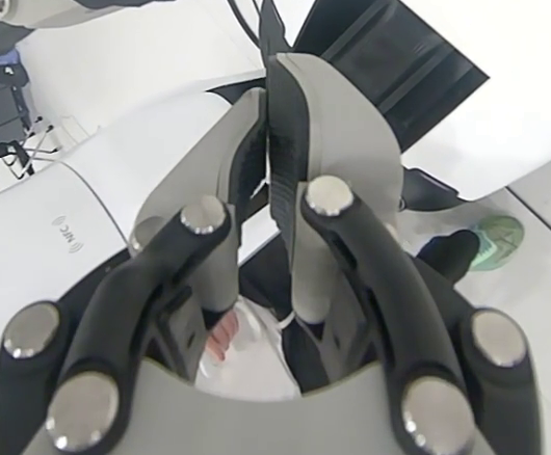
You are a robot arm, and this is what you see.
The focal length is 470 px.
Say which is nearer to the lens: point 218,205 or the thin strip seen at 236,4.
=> point 218,205
